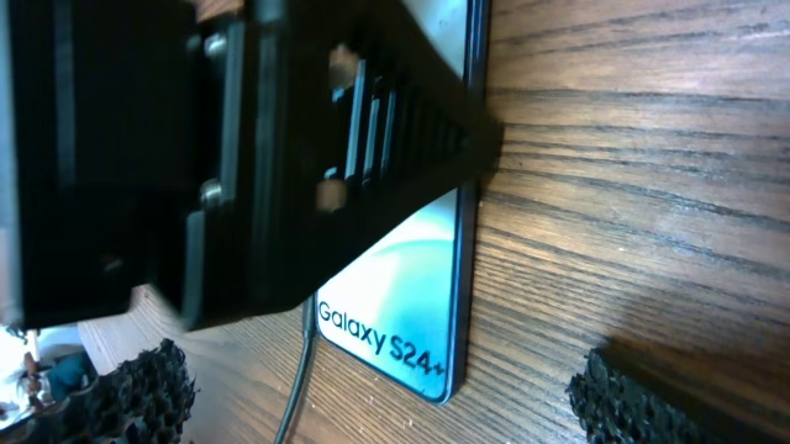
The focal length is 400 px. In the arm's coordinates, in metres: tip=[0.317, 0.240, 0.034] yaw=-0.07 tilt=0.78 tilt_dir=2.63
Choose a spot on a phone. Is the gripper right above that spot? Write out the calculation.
Phone: pixel (393, 301)
Where the gripper would land: (487, 316)
Error right in the picture ~ -0.037 m
Error up in the picture ~ -0.003 m
Picture right, in the arm's axes = (cos(yaw), sin(yaw)) = (cos(-0.07), sin(-0.07)) = (0.998, -0.070)
Picture up, in the arm's axes = (-sin(yaw), cos(yaw)) = (0.070, 0.998)
Move = error right * picture right + error up * picture up = -0.037 * (0.998, -0.070) + (-0.003) * (0.070, 0.998) = (-0.037, 0.000) m
Goal = tip + move = (0.317, 0.240) + (-0.037, 0.000) = (0.280, 0.240) m
Length of the move = sqrt((-0.037)**2 + 0.000**2) = 0.037 m
Lined up (within 0.02 m)? 0.037 >= 0.02, so no
